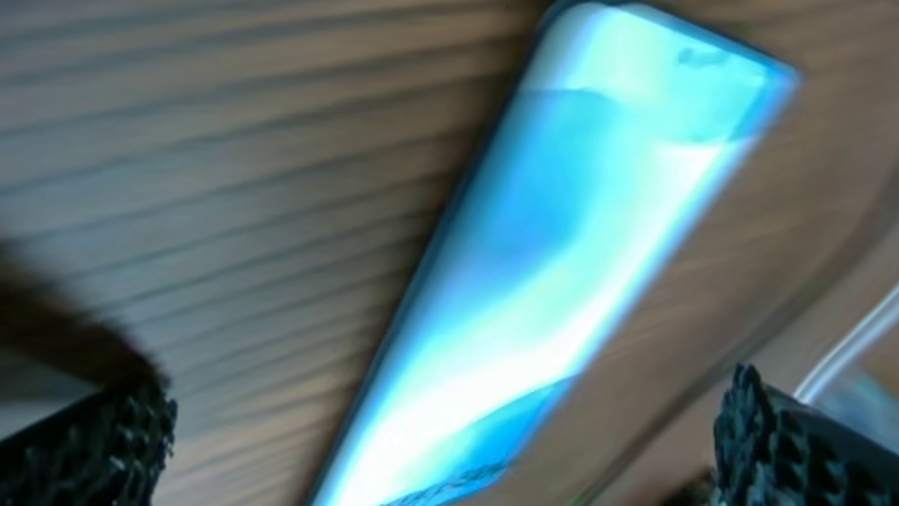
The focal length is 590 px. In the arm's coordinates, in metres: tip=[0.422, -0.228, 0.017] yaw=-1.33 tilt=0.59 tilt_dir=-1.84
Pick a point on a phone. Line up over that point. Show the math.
Phone: pixel (647, 100)
Where the gripper would land: (372, 288)
Offset right in the picture ≈ 0.055 m
Offset up in the picture ≈ 0.031 m
Picture right, in the arm's axes = (cos(yaw), sin(yaw)) = (cos(-1.33), sin(-1.33)) = (0.238, -0.971)
Picture up, in the arm's axes = (-sin(yaw), cos(yaw)) = (0.971, 0.238)
Move = offset right × picture right + offset up × picture up = 0.055 × (0.238, -0.971) + 0.031 × (0.971, 0.238) = (0.043, -0.046) m
Goal = tip + move = (0.422, -0.228) + (0.043, -0.046) = (0.465, -0.274) m
Length of the move = √(0.043² + (-0.046)²) = 0.063 m
Lined up before the move (within 0.02 m)? 0.063 ≥ 0.02, so no
